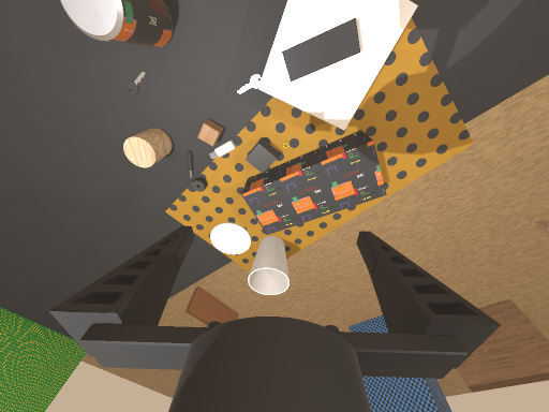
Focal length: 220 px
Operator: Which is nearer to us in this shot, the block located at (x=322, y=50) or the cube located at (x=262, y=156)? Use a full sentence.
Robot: Of the block located at (x=322, y=50) and the cube located at (x=262, y=156), the shallower in depth is the block.
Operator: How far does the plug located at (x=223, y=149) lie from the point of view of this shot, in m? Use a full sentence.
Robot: Relative to the camera, the plug located at (x=223, y=149) sits at a depth of 0.411 metres.
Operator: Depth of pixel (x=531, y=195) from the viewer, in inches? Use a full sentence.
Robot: Along the camera's viewing axis, pixel (x=531, y=195) is 54.5 inches out.
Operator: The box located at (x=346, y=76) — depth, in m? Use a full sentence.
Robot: The distance from the camera to the box located at (x=346, y=76) is 0.280 metres.
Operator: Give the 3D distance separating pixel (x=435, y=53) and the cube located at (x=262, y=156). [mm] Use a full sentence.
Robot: In the real scene, pixel (x=435, y=53) and the cube located at (x=262, y=156) are separated by 303 millimetres, point to point.
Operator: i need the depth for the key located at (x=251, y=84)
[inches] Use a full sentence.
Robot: Measured from the camera, the key located at (x=251, y=84) is 14.1 inches away.
